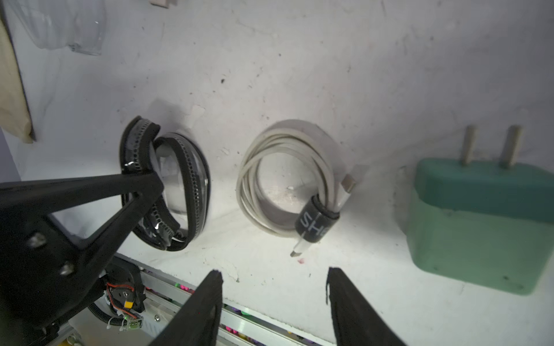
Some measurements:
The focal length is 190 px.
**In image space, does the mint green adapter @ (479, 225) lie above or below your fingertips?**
above

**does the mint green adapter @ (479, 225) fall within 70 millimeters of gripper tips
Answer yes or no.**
no

